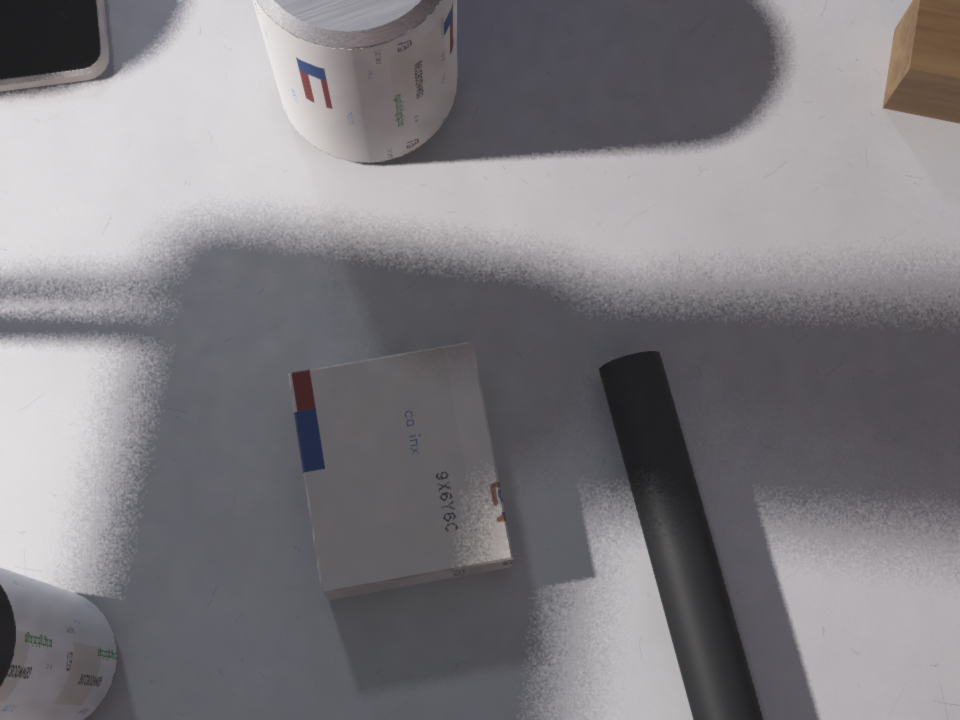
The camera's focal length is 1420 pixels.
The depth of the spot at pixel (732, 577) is fifty-five centimetres.
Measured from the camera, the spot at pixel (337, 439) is fifty-three centimetres away.
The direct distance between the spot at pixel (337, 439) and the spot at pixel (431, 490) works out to four centimetres.
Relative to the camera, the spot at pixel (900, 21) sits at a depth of sixty centimetres.
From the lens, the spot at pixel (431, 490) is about fifty-two centimetres away.
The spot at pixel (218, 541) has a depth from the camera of fifty-five centimetres.
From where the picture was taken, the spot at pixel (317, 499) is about fifty-two centimetres away.
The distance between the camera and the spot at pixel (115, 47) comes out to sixty centimetres.
